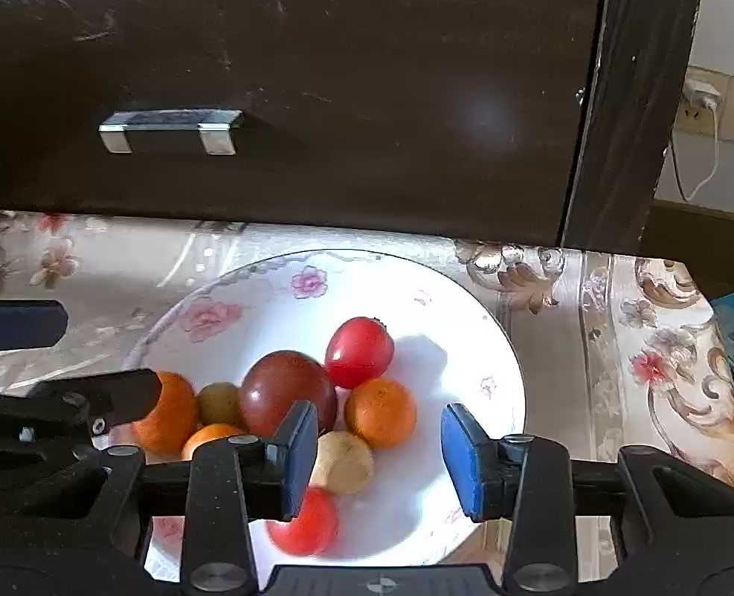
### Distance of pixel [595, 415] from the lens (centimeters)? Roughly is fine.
24 cm.

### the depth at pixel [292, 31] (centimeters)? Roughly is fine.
25 cm.

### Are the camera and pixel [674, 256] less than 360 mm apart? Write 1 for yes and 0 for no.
0

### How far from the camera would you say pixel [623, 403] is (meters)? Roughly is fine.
0.25 m.

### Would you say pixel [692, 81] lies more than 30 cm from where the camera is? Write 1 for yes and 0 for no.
1

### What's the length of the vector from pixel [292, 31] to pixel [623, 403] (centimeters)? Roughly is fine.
25 cm.

